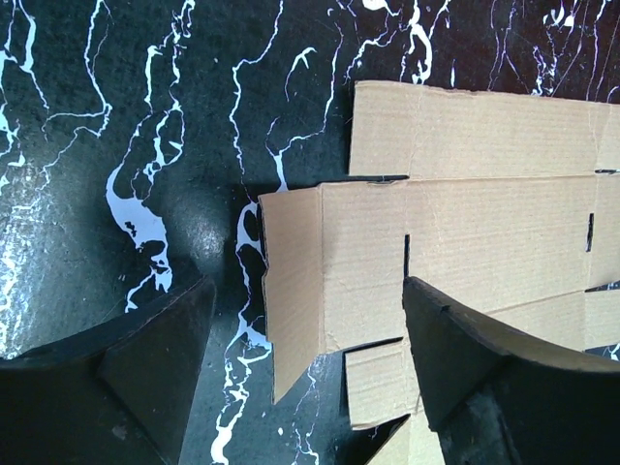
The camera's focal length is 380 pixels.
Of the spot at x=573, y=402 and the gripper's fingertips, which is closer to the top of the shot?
The gripper's fingertips are closer to the top edge than the spot at x=573, y=402.
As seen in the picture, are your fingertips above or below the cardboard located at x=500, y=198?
The fingertips appear below the cardboard located at x=500, y=198 in the picture.
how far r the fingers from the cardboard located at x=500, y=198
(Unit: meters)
It's 0.157 m.
